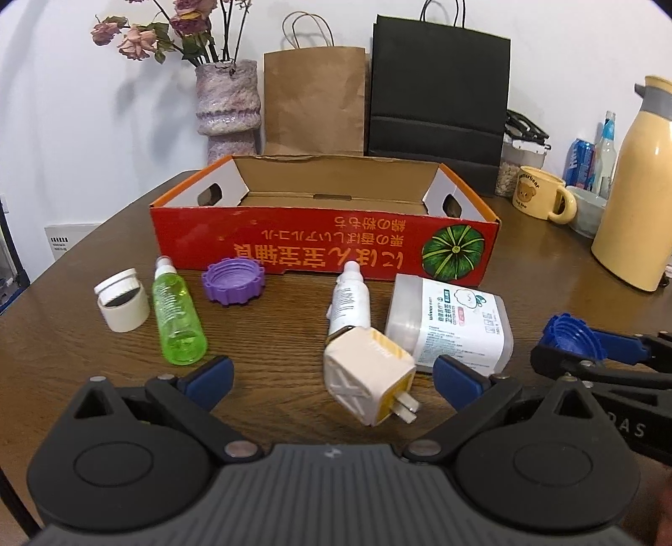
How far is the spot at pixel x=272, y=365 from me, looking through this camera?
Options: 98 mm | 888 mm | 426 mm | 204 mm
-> 204 mm
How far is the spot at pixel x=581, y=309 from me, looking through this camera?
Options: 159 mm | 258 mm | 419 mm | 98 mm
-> 258 mm
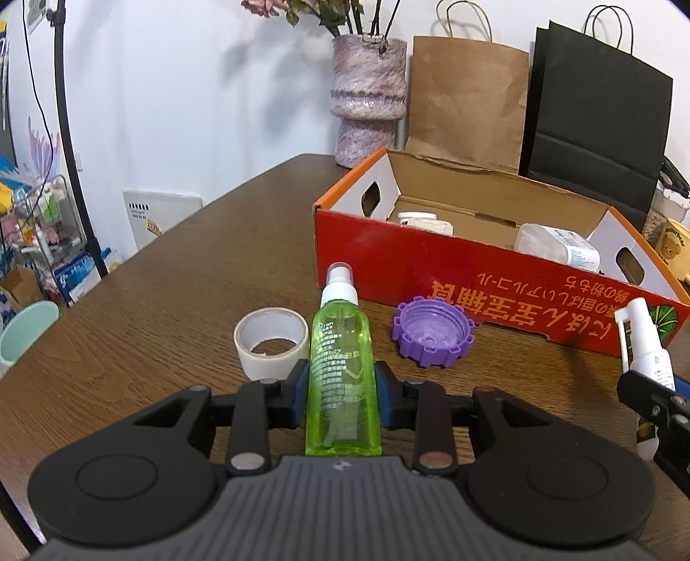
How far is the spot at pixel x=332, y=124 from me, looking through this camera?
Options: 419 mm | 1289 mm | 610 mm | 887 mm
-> 610 mm
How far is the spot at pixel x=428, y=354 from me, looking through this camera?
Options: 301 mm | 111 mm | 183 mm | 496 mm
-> 183 mm
